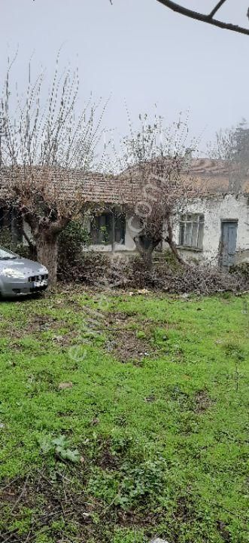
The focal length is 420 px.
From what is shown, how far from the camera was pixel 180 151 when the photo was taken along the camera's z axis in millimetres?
14898

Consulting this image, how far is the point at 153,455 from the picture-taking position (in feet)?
13.0

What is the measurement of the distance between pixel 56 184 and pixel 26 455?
866 cm

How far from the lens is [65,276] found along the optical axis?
12.9m

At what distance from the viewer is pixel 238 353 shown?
6836mm

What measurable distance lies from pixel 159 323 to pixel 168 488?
5.02 metres

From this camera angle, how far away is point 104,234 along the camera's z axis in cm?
1734

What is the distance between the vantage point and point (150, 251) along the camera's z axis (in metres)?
14.0

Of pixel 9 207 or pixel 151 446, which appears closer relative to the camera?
pixel 151 446

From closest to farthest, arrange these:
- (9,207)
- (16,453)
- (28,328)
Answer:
(16,453)
(28,328)
(9,207)

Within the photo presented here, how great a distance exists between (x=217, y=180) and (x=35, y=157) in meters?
14.9

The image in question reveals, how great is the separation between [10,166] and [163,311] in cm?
591

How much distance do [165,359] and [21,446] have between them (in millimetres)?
3007

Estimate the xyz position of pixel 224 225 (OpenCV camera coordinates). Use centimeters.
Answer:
(370, -171, 1551)

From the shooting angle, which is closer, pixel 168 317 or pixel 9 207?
pixel 168 317

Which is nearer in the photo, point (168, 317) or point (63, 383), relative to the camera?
point (63, 383)

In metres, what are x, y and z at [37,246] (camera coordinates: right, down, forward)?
(-2.43, -0.68, 11.67)

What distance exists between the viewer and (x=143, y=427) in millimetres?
4430

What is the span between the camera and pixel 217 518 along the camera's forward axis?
10.7ft

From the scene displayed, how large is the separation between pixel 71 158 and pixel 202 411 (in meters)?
9.59

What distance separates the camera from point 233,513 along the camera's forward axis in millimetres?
3326

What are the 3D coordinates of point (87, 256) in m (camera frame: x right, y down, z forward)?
(-1.24, -0.49, 14.09)

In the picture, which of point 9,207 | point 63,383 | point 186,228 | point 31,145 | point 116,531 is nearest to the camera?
point 116,531
